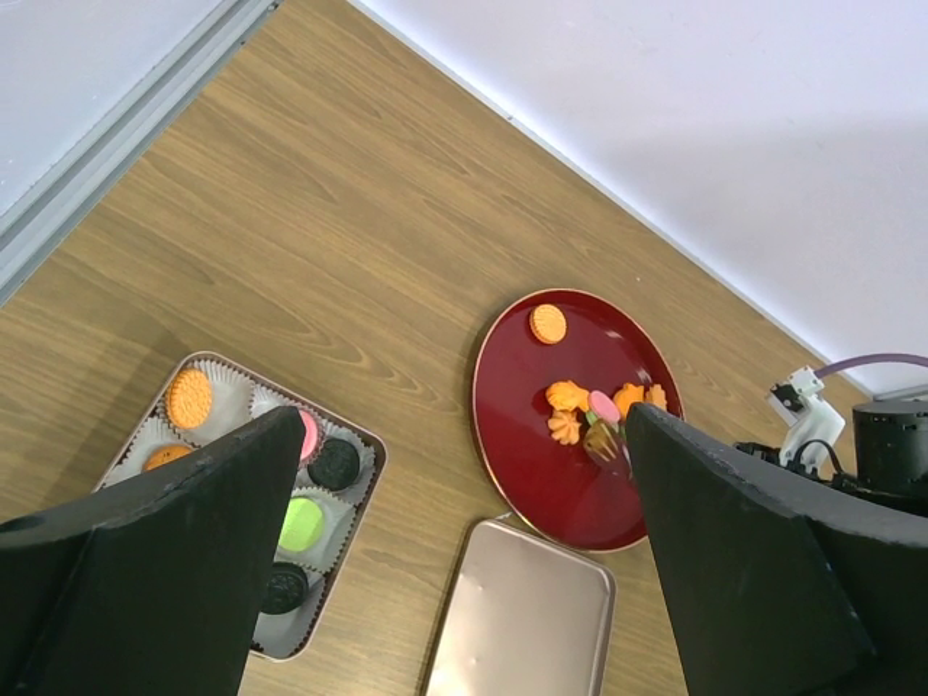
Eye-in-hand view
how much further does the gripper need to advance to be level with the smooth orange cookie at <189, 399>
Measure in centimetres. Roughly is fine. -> 17 centimetres
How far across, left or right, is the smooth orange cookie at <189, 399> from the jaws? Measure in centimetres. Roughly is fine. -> 22 centimetres to the left
